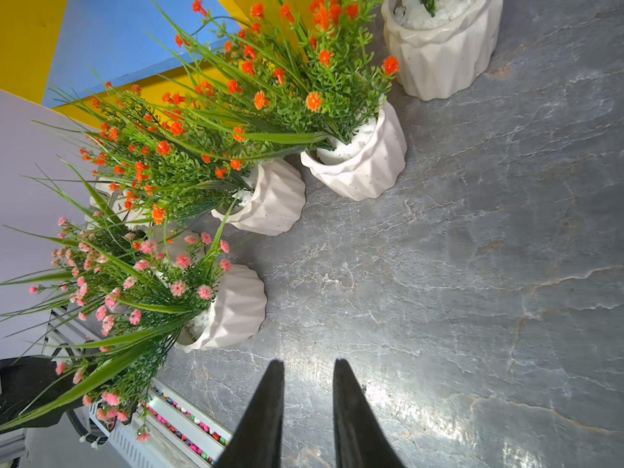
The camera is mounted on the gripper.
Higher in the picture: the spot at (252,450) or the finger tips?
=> the finger tips
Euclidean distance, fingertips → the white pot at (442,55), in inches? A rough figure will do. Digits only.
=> 9
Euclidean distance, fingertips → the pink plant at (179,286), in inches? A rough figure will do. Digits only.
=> 6
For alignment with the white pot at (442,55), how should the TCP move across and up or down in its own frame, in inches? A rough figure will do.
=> right by 4; up by 4
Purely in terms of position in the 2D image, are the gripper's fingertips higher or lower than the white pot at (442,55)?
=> lower
